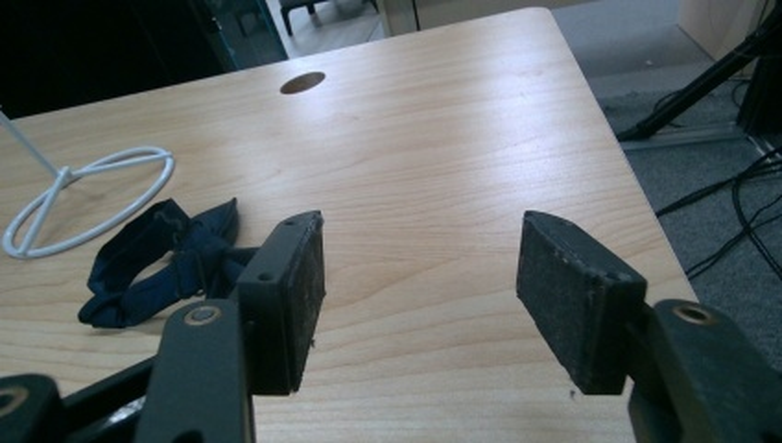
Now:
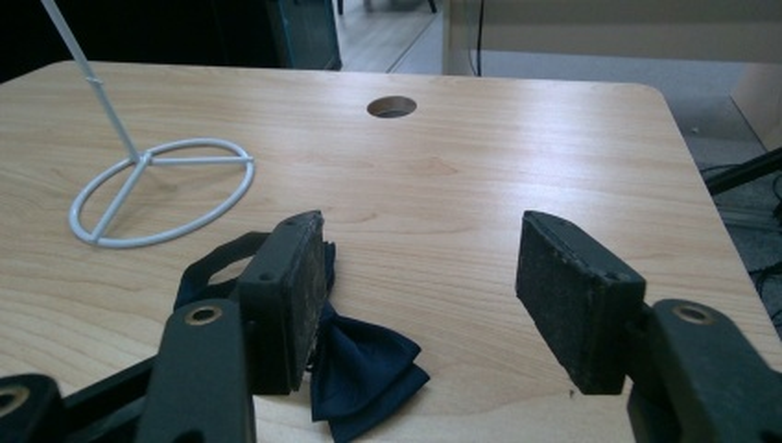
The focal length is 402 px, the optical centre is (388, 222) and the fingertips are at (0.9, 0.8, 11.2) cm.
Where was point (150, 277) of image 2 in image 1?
[76, 271]
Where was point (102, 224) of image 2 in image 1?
[28, 238]
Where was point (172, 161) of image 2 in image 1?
[91, 170]
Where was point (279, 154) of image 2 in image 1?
[198, 146]
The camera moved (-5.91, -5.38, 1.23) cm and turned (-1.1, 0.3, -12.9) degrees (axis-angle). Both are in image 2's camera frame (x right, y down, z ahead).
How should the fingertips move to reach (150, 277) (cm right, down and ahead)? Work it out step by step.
In image 1: (76, 271)
Lens distortion: small
Without the rotation = (76, 271) rotated by (1.1, -0.3, 12.9) degrees = (71, 192)
Shift in y = 192 - 277 = -85 px
Pixels from centre = 192 - 222 = -30 px
Depth = (focal length * move down - pixels from centre * move ahead) / shift = (402 * (-5.38) - (-30) * 1.23) / (-85) = (-2162.76 - (-36.9)) / (-85) = -2125.86 / (-85) = 25.0 cm
Right of the camera: about -15.0 cm
Down from the camera: about 3.5 cm
Offset = (right, down, depth) - fingertips = (-15.0, 3.5, 25.0) - (0.9, 0.8, 11.2) = (-15.9, 2.7, 13.8) cm
Would the fingertips close on that exact spot? no
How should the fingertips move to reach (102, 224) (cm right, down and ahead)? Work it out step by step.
In image 1: (28, 238)
Lens distortion: small
Without the rotation = (28, 238) rotated by (1.1, -0.3, 12.9) degrees = (30, 149)
Shift in y = 149 - 224 = -75 px
Pixels from centre = 149 - 222 = -73 px
Depth = (focal length * move down - pixels from centre * move ahead) / shift = (402 * (-5.38) - (-73) * 1.23) / (-75) = (-2162.76 - (-89.79)) / (-75) = -2072.97 / (-75) = 27.6 cm
Right of the camera: about -19.9 cm
Down from the camera: about 0.1 cm
Offset = (right, down, depth) - fingertips = (-19.9, 0.1, 27.6) - (0.9, 0.8, 11.2) = (-20.8, -0.7, 16.4) cm
Would the fingertips close on that exact spot? no
